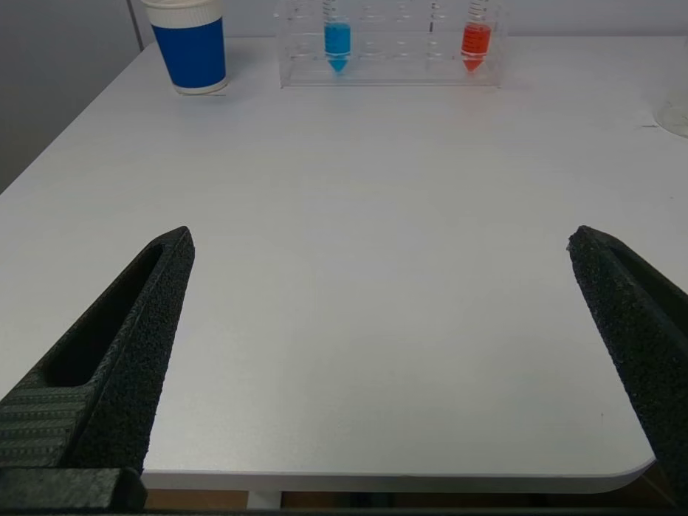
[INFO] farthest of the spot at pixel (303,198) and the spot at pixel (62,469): The spot at pixel (303,198)
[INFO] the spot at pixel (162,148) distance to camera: 43 centimetres
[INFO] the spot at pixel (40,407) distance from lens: 7 centimetres
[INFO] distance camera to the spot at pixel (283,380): 25 centimetres
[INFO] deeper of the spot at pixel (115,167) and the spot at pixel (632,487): The spot at pixel (115,167)
